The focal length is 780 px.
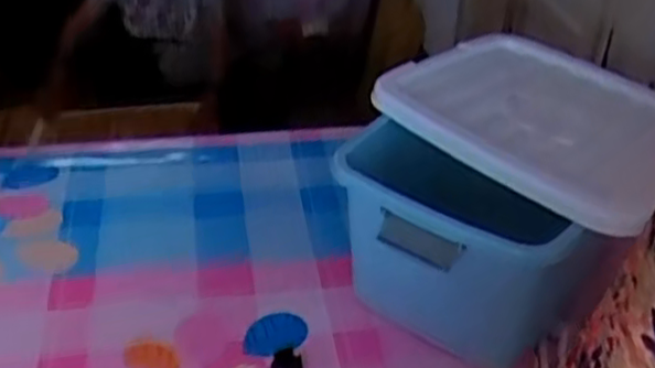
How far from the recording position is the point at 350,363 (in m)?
0.95

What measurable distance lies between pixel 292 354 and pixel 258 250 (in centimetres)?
19.1

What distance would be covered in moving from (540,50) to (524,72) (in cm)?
4.9

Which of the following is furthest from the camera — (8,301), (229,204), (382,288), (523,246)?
(229,204)

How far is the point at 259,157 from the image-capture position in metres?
1.20

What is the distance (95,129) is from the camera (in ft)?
6.87

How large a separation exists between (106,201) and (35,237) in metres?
0.11

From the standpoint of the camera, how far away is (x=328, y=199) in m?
1.12

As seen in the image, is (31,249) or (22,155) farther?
(22,155)

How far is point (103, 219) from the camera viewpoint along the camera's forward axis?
43.19 inches

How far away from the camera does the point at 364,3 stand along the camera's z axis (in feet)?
7.41

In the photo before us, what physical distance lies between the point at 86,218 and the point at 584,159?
663 millimetres

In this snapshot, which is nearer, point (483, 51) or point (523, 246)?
point (523, 246)

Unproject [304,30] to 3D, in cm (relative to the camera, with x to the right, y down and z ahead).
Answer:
(-6.0, -40.8, 208.4)

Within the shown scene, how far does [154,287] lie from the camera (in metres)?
1.01

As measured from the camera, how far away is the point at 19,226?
1.07m

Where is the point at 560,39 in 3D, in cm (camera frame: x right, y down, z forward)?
(39.0, -24.3, 131.0)

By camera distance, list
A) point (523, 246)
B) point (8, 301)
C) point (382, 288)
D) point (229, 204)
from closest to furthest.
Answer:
point (523, 246) → point (382, 288) → point (8, 301) → point (229, 204)

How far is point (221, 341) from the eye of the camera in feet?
3.13

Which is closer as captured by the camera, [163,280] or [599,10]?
[163,280]

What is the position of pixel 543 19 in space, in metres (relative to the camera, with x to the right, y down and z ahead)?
(0.379, -0.289, 1.376)

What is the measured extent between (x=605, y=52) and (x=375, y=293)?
60.4cm

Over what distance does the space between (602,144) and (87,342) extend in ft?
2.16
